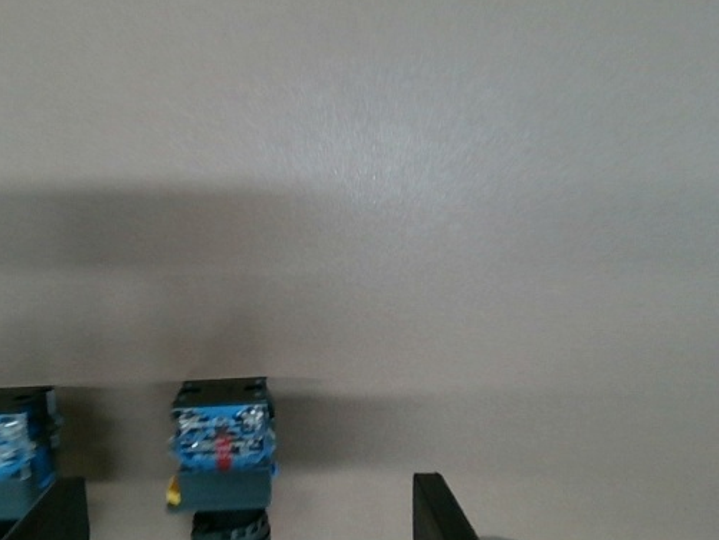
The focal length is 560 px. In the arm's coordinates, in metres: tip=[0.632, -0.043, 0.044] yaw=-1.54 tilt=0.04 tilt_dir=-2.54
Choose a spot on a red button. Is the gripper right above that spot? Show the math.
Red button: at (225, 510)
Where the gripper would land: (253, 443)
Gap right in the image: about -0.011 m
Gap up in the image: about -0.026 m
Image right, in the arm's axes = (cos(yaw), sin(yaw)) = (cos(-1.54), sin(-1.54)) = (0.031, -1.000)
Image up, in the arm's axes = (-sin(yaw), cos(yaw)) = (1.000, 0.031)
Move = gap right * image right + gap up * image up = -0.011 * (0.031, -1.000) + (-0.026) * (1.000, 0.031) = (-0.026, 0.010) m
Target = tip + move = (0.632, -0.043) + (-0.026, 0.010) = (0.606, -0.033) m
Distance to move = sqrt((-0.026)^2 + 0.010^2) = 0.028 m
Lined up (within 0.02 m)? 0.028 >= 0.02, so no
